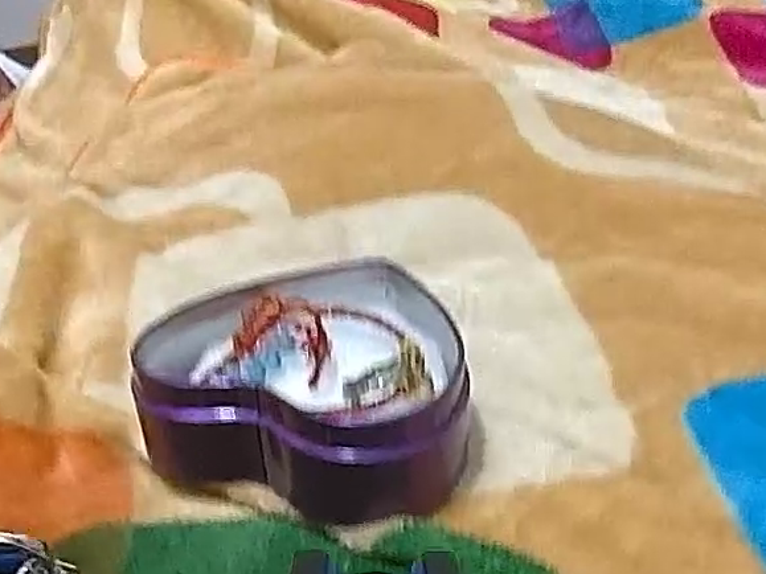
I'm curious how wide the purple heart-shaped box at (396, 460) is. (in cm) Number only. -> 9.2
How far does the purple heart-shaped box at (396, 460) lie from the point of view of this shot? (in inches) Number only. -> 8.0
